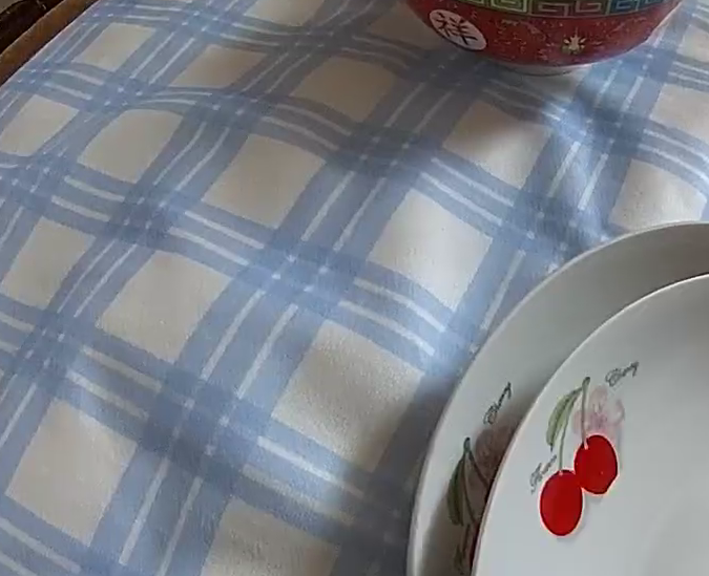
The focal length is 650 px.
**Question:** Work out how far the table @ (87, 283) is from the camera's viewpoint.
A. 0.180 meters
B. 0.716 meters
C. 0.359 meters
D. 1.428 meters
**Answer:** A. 0.180 meters

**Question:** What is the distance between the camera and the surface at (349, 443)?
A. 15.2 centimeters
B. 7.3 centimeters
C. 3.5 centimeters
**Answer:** A. 15.2 centimeters

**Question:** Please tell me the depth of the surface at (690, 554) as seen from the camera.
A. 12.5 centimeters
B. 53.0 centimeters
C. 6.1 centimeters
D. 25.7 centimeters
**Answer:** A. 12.5 centimeters

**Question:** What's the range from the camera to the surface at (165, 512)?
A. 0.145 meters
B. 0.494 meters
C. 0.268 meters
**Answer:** A. 0.145 meters

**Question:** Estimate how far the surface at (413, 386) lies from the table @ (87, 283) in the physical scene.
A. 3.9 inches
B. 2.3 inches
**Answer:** A. 3.9 inches

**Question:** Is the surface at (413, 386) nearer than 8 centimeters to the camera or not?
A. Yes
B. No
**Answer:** B. No

